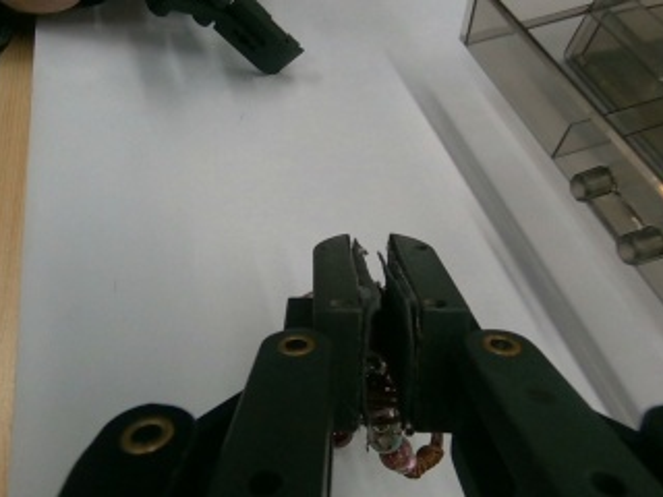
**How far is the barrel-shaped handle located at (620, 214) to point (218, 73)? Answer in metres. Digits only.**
0.198

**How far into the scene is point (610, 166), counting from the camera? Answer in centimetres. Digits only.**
14.5

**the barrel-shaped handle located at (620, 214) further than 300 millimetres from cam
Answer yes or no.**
No

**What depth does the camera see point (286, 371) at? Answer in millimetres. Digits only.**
65

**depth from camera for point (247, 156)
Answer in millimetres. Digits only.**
210

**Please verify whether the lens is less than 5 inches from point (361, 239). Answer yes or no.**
No

